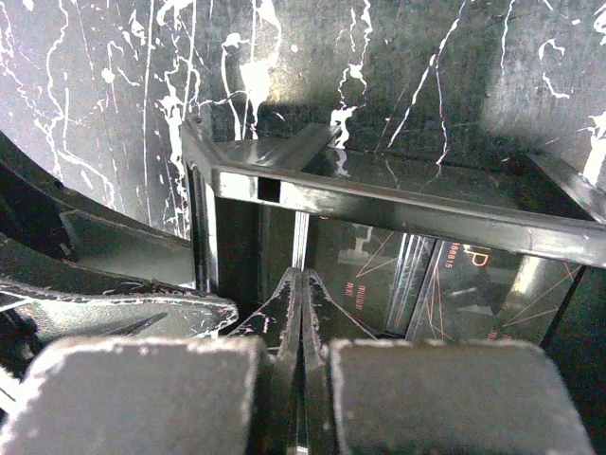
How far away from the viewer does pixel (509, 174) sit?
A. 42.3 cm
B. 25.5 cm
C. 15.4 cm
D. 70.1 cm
C
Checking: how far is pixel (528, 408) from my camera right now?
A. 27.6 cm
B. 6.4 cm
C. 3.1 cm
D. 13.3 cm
C
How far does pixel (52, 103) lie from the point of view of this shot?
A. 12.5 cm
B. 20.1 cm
B
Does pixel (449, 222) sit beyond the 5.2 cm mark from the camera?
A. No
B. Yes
B
